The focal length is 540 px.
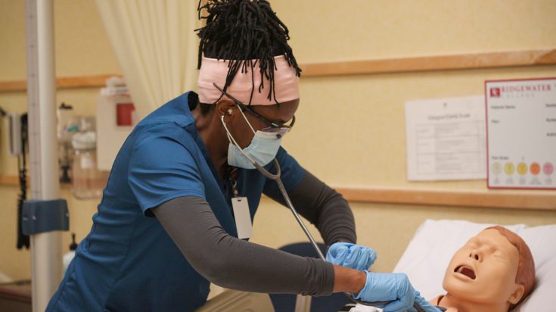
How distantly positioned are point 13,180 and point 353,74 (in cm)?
210

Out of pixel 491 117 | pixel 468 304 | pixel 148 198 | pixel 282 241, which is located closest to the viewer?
pixel 148 198

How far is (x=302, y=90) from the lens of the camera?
242cm

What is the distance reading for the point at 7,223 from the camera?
330 centimetres

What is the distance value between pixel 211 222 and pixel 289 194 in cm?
63

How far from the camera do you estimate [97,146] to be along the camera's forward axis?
281 cm

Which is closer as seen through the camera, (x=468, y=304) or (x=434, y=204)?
(x=468, y=304)

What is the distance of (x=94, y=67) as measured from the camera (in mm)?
2949

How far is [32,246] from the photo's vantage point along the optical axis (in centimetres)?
172

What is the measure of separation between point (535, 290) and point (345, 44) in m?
1.24

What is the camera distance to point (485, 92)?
81.9 inches

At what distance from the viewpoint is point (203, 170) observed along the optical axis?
1.25 m

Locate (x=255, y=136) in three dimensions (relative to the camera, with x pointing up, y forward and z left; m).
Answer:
(0.05, 1.29, 0.05)

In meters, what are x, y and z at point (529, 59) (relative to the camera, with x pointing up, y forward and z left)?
(0.36, 1.99, -0.93)

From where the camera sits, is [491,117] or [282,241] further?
[282,241]

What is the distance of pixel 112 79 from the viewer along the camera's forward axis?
8.86ft

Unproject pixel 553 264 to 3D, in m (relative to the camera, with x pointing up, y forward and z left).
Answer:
(-0.33, 1.63, -0.83)

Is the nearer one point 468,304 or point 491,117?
point 468,304

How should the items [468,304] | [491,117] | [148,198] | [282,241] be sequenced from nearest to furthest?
[148,198] → [468,304] → [491,117] → [282,241]

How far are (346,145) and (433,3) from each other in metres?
0.68

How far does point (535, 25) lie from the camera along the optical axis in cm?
201

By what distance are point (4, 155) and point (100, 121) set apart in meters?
0.84

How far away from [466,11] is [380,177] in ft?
2.44
